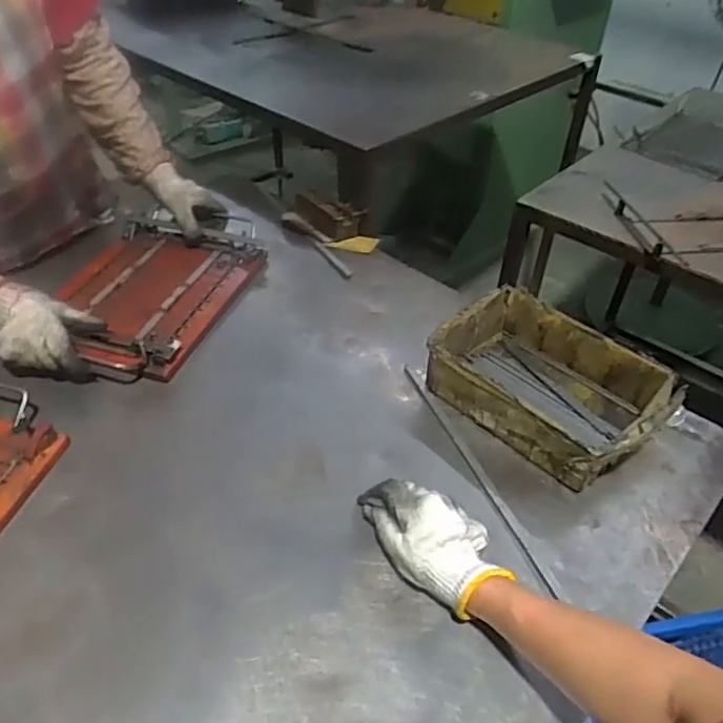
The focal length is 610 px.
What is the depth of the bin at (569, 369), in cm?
72.8
